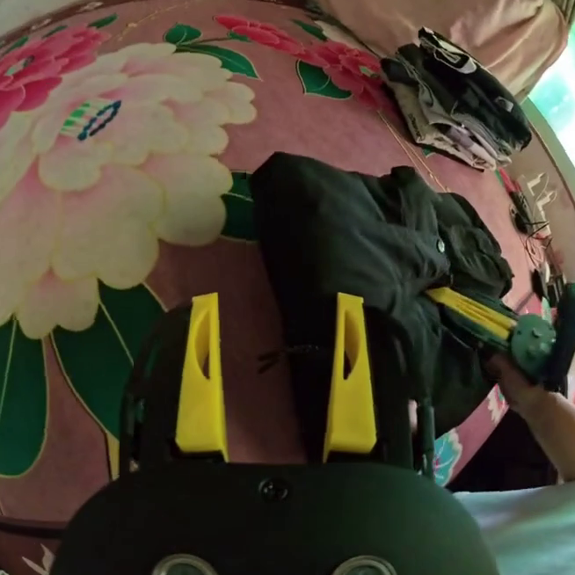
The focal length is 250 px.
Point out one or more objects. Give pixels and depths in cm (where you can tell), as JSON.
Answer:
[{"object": "pink flowered bedspread", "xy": [116, 134], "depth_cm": 26.8}, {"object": "black hoodie", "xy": [353, 239]}]

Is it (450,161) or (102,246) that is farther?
(450,161)

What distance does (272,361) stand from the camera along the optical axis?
24.2 cm

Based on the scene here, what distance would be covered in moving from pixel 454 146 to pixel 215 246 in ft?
2.175

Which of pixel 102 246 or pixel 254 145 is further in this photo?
pixel 254 145

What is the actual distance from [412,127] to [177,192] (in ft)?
1.836

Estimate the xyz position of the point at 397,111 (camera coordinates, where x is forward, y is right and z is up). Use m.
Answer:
(0.547, 0.306, 0.486)

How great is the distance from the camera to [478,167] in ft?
1.916

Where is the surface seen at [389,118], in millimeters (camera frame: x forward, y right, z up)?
(512, 257, 425)

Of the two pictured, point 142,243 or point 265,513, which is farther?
point 142,243

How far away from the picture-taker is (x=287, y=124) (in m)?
0.373

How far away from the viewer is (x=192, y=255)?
252mm

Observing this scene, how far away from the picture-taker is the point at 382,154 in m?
0.438

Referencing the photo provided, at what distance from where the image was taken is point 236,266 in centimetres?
26.3

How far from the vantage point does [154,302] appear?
0.224 m

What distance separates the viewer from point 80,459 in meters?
0.150

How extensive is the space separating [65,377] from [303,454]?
10.06 inches

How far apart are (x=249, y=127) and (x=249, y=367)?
349 millimetres
